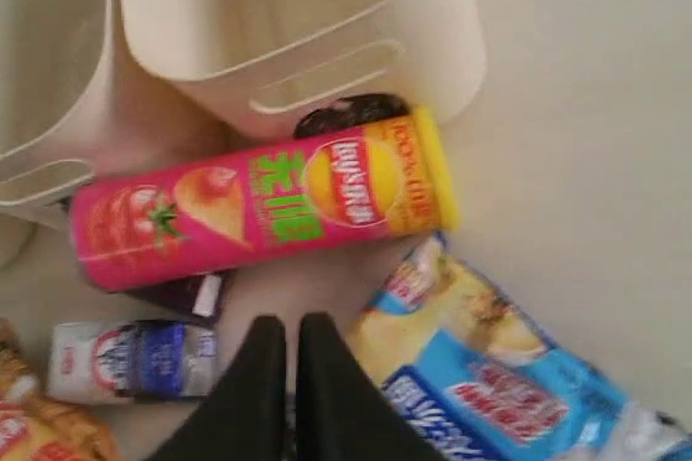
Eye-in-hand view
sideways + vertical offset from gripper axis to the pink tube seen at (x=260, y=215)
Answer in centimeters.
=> Left: 1.4 cm; down: 4.9 cm
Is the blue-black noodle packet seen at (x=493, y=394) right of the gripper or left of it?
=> Right
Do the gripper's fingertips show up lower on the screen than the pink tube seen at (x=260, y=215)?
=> Yes
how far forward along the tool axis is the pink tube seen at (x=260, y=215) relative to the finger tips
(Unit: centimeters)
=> 19.3 cm
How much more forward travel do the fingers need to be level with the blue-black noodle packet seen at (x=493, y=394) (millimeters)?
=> 128 mm
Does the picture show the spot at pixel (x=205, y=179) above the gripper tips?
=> Yes
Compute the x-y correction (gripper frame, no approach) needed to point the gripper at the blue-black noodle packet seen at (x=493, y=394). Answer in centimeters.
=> Right: 9.3 cm; down: 11.2 cm
